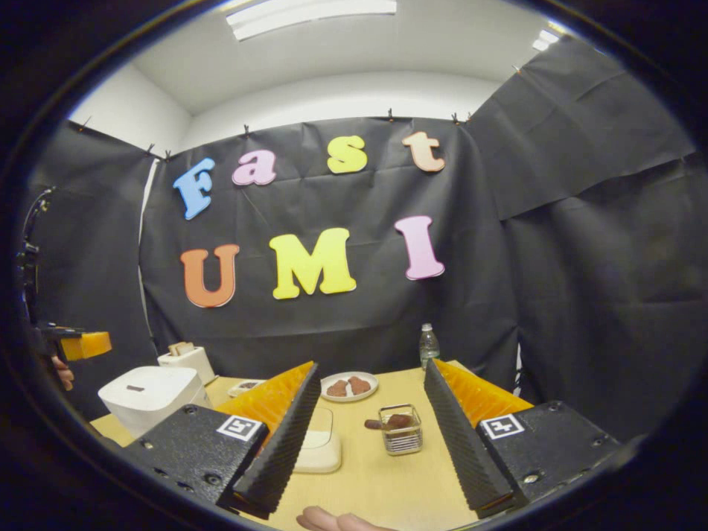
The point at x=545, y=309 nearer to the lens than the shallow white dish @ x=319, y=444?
No.
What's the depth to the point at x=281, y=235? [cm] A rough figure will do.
Roughly 99 cm from the viewpoint.
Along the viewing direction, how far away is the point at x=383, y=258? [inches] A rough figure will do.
38 in or so.
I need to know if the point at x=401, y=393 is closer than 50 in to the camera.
Yes.
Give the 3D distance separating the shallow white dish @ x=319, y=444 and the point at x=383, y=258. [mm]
~785 mm
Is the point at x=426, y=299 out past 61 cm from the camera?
Yes.
